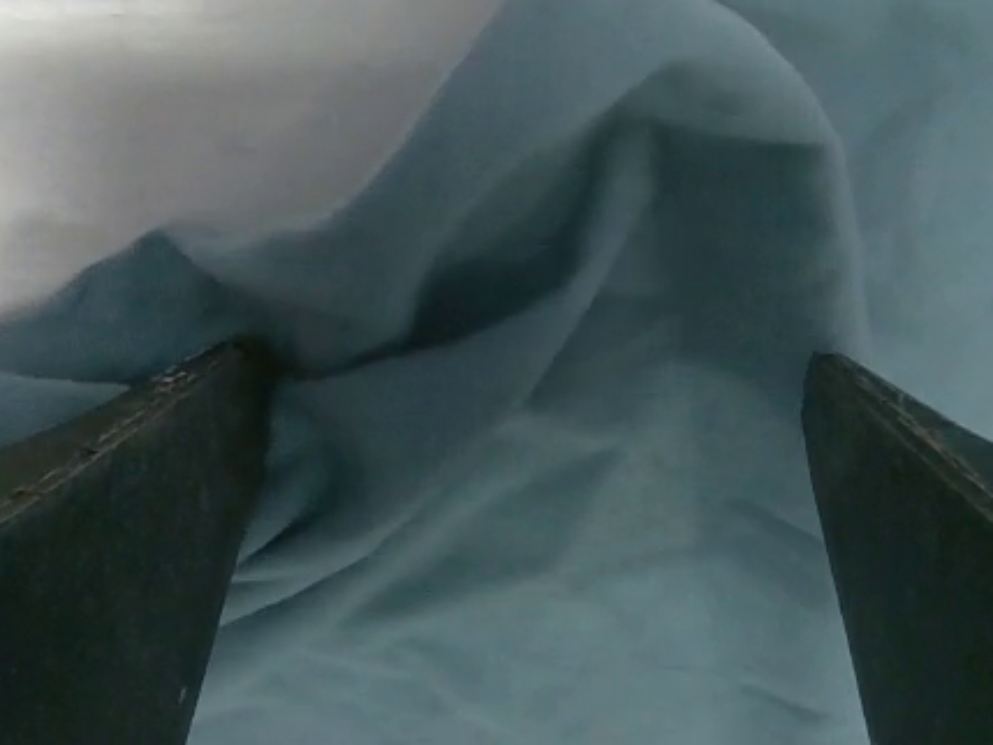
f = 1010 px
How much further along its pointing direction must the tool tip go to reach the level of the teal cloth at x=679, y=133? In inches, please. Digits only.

1.1

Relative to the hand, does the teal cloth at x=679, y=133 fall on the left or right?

right

